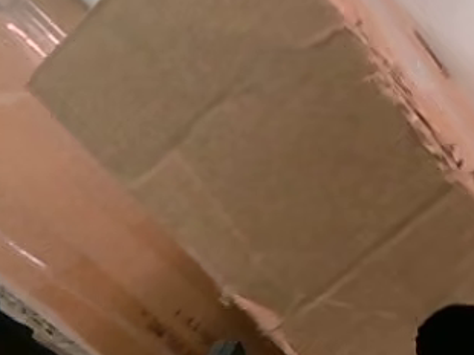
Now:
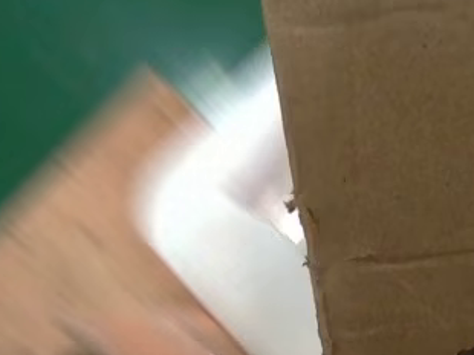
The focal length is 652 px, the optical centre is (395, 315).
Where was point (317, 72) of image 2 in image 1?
moved
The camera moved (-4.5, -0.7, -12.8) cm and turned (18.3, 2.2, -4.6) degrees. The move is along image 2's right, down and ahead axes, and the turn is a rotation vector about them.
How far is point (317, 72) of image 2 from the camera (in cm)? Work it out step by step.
In image 1: it moved, so can't triangulate
Depth by eye ≈ 10.0 cm
